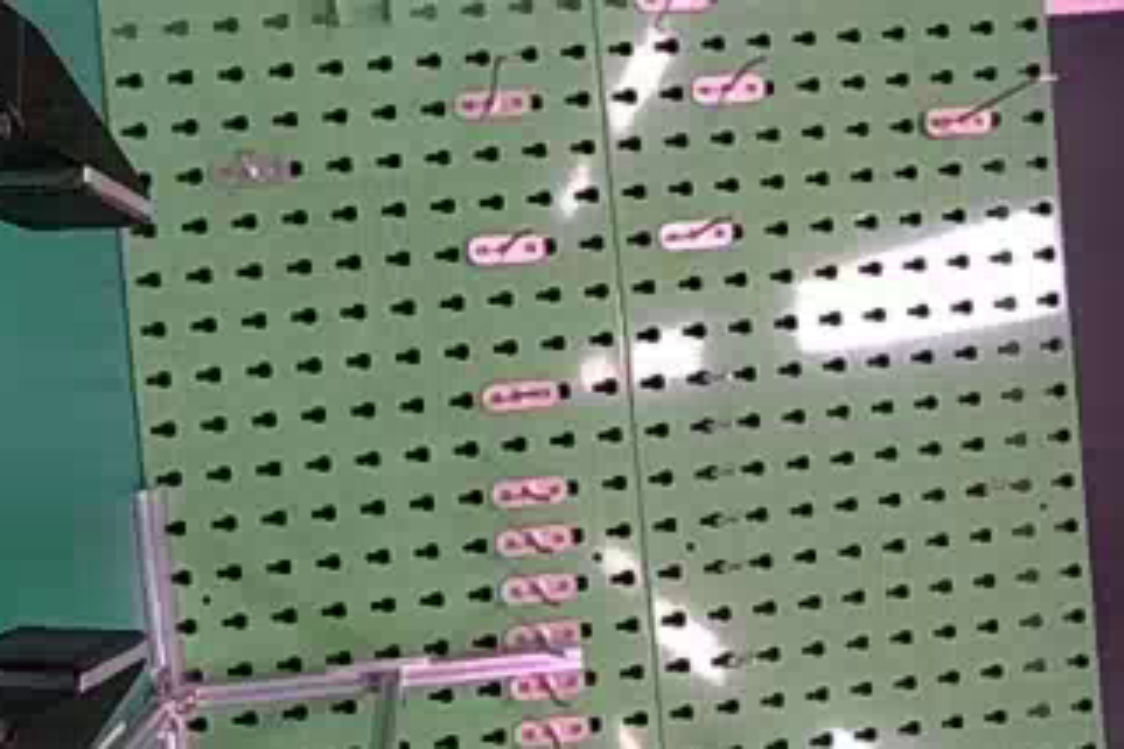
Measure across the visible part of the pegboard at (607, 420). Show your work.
Actual size ≈ 99.2 cm
Endpoints: (141, 420), (1076, 420)
Apparent size = 1076 - 141 = 935 px
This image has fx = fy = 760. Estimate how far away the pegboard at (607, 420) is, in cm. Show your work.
Distance = focal length × actual size / apparent size = 760 × 99.2 / 935 = 80.6 cm
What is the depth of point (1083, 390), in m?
0.892
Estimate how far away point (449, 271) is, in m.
0.768
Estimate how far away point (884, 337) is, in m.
0.802
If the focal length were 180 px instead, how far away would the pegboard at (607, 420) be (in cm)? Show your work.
Distance = focal length × actual size / apparent size = 180 × 99.2 / 935 = 19.1 cm
